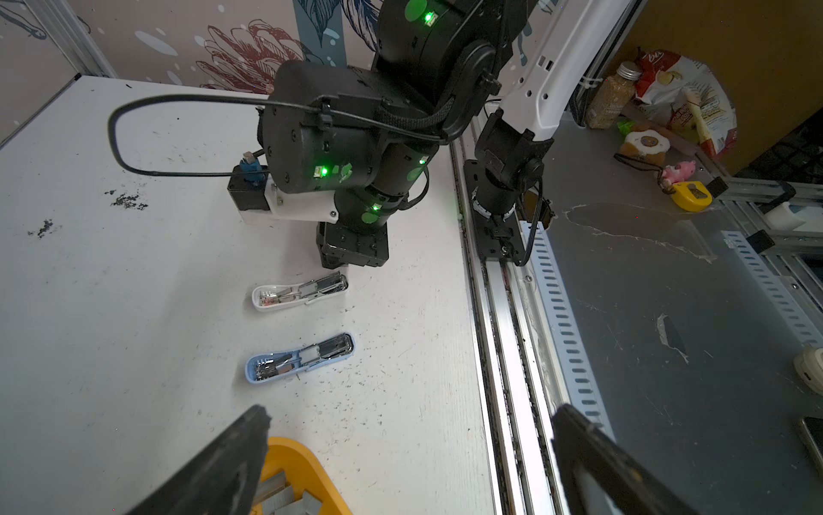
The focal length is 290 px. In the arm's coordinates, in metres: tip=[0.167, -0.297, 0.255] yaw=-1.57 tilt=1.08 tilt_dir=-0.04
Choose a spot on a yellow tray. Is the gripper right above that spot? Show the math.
Yellow tray: pixel (289, 456)
Going straight down, the gripper lands at: (389, 454)
Offset right in the image ~ -0.085 m
Offset up in the image ~ -0.002 m
Image right, in the arm's axes = (cos(yaw), sin(yaw)) = (cos(-1.57), sin(-1.57)) = (0.001, -1.000)
Image up, in the arm's axes = (-sin(yaw), cos(yaw)) = (1.000, 0.001)
Move = offset right * image right + offset up * image up = -0.085 * (0.001, -1.000) + (-0.002) * (1.000, 0.001) = (-0.002, 0.085) m
Goal = tip + move = (0.167, -0.297) + (-0.002, 0.085) = (0.165, -0.212) m
Length of the move = sqrt((-0.002)**2 + 0.085**2) = 0.085 m
Lined up (within 0.02 m)? 0.085 >= 0.02, so no
